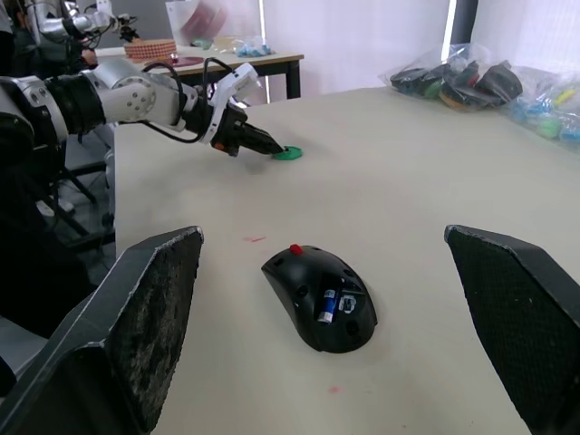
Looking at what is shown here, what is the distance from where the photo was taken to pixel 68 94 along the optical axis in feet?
1.211

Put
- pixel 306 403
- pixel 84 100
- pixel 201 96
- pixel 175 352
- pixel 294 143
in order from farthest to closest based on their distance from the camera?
pixel 294 143 > pixel 201 96 > pixel 84 100 > pixel 306 403 > pixel 175 352

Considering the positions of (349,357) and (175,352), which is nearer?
(175,352)

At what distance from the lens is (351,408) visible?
0.206 m

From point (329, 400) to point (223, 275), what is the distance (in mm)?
143

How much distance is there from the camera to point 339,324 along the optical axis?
0.776ft

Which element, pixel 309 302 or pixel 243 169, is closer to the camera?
pixel 309 302

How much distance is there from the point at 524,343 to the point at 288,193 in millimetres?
375

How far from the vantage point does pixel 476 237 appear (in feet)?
0.285

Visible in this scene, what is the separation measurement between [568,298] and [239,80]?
0.461m

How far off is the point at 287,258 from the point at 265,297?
38 millimetres

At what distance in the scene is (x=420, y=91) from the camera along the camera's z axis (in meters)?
0.805

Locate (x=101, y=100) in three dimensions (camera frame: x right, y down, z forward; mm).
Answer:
(-205, -125, 388)

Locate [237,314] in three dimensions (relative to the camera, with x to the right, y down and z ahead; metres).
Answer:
(-0.039, 0.077, 0.276)

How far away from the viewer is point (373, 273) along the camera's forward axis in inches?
12.12

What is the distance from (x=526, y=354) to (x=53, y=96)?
433 mm

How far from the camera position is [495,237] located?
0.083 m

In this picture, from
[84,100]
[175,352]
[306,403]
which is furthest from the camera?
[84,100]

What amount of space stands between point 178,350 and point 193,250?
26mm

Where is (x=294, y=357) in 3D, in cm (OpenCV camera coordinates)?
(0.4, 9.6, 24.0)

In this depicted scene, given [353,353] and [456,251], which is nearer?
[456,251]

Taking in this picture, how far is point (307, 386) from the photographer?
22.0 cm

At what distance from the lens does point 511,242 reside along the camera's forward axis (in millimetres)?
79
